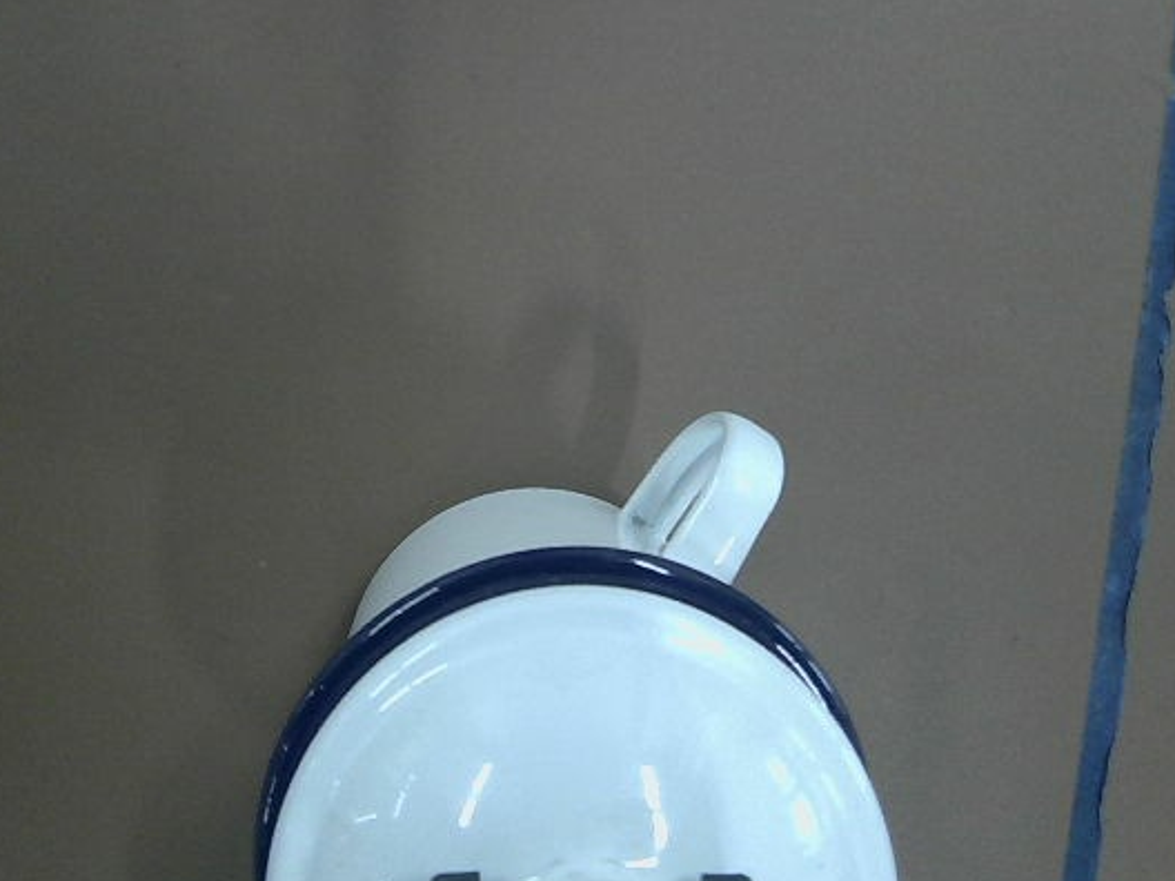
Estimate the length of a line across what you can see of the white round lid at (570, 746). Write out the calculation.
Actual span ≈ 8.6 cm
Edge pixels: (305, 746), (851, 746)
Span in the image = 851 - 305 = 546 px
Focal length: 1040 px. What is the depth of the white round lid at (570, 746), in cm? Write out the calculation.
Depth = focal length * actual span / span in the image = 1040 * 8.6 / 546 = 16.4 cm
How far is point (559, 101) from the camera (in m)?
0.282
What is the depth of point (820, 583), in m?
0.284
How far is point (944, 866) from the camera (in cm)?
28.6
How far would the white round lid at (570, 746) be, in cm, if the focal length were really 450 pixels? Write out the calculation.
Depth = focal length * actual span / span in the image = 450 * 8.6 / 546 = 7.1 cm
